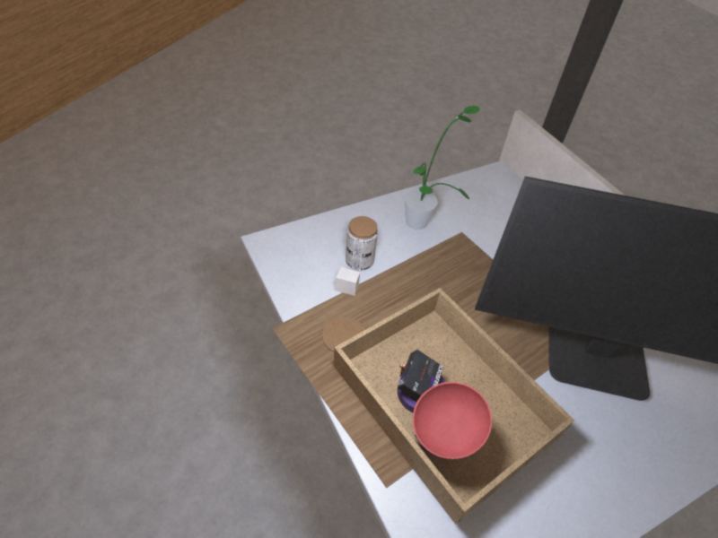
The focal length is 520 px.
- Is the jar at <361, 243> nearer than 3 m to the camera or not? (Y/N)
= Y.
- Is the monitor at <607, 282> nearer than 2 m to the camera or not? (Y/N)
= Y.
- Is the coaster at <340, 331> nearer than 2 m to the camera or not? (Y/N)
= Y.
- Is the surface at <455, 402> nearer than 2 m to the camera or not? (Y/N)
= Y.
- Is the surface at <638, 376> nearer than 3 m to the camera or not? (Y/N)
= Y.
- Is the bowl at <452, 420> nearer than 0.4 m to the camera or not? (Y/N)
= N.
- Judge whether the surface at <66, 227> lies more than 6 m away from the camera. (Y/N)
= N.
